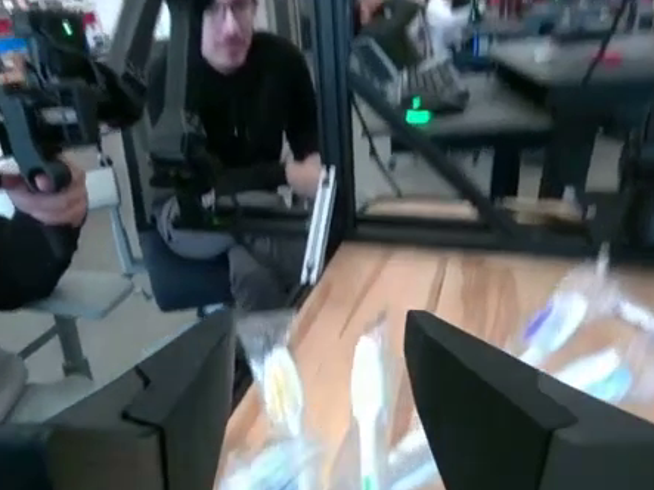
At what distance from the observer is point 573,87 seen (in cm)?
87.3

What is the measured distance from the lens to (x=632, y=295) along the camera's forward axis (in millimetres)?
521

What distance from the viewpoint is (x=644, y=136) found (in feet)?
1.693

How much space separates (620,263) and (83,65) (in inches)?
24.28

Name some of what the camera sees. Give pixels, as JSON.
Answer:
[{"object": "toothbrushes", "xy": [369, 400]}]

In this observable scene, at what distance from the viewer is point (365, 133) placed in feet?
2.097

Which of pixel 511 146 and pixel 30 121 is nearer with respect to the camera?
pixel 30 121

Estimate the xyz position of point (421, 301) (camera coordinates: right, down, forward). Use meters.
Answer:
(0.100, 0.062, 0.534)

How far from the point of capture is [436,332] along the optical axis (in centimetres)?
9.4

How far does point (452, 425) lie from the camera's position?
8.6 cm

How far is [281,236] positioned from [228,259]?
0.604 m

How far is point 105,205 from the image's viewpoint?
115.5 cm

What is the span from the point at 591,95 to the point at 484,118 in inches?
7.03

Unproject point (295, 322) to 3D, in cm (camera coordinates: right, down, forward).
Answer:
(-3.5, 8.2, 51.1)

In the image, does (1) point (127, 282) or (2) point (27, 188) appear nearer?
(2) point (27, 188)

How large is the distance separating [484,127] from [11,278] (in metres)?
0.848

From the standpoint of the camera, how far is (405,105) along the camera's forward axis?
107.6 cm

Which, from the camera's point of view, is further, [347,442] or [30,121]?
[30,121]
